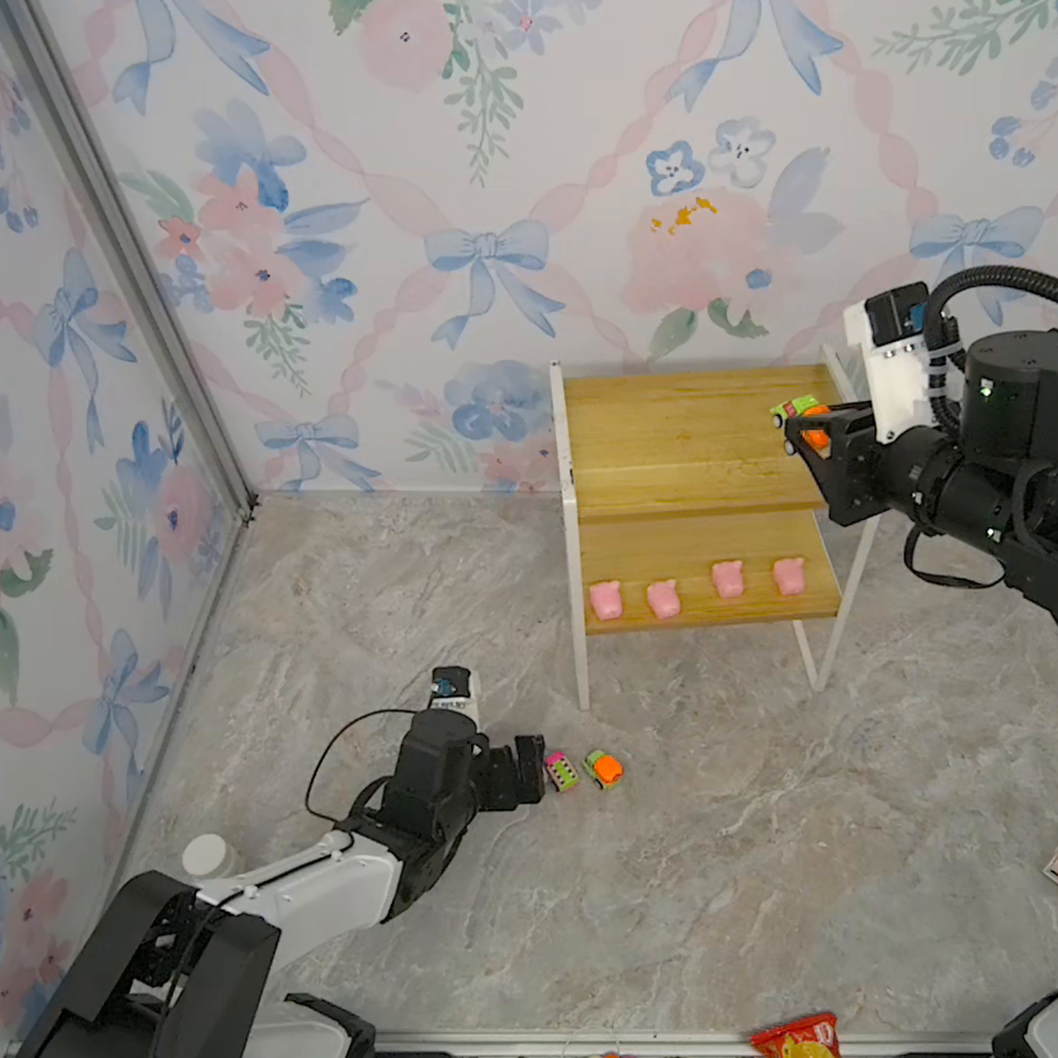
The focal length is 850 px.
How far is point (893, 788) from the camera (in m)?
0.947
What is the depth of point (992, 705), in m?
1.015
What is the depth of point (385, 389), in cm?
112.0
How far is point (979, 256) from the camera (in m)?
0.980
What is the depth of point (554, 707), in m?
1.015
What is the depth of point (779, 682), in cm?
103.1
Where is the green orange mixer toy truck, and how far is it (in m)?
(606, 769), 0.933 m
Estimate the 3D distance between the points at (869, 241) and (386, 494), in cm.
73.0
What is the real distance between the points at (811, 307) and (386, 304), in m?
0.516
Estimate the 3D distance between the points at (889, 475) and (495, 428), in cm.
72.3
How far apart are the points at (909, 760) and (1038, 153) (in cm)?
66.8
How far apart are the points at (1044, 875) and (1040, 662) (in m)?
0.282
